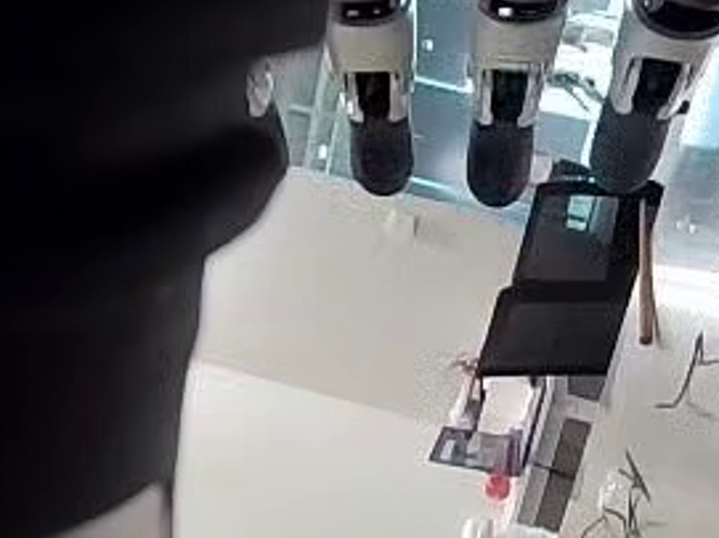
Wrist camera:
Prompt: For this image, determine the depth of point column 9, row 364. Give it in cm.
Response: 5.5 cm.

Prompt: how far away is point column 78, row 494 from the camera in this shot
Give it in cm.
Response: 6.1 cm.

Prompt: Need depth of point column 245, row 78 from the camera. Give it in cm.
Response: 6.0 cm.

